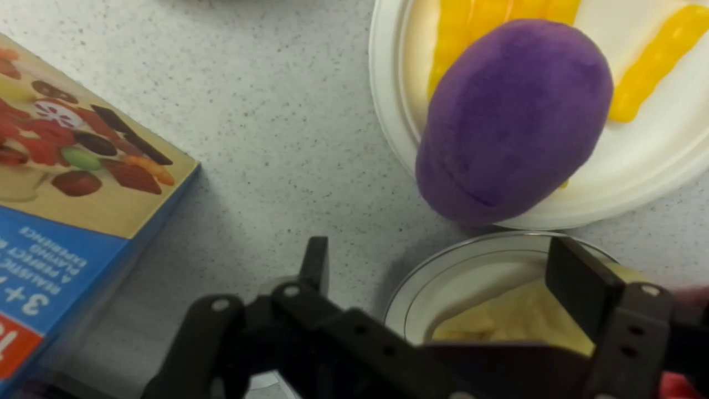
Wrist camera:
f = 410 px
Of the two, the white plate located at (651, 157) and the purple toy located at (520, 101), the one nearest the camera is the purple toy.
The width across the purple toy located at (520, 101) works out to 5.4 cm.
